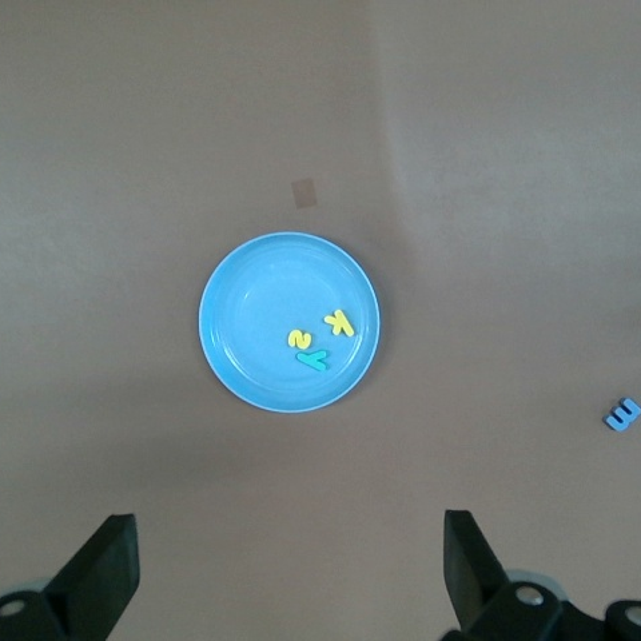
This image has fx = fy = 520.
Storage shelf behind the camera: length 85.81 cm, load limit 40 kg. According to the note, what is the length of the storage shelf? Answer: The storage shelf is 85.81 cm long.
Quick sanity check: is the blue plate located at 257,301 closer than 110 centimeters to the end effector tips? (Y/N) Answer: Y.
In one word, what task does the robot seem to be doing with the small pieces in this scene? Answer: Sorting
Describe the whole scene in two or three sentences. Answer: A round blue plate sits on a plain beige-grey surface, with two yellow pieces and one teal piece shaped like letters on it. Another letter-like piece, in blue, lies on the surface near the right edge. Two black gripper fingers reach in from the bottom corners.
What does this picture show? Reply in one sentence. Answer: A robot's gripper is above a plain surface that holds a round plate with a few small colourful letter-shaped pieces.
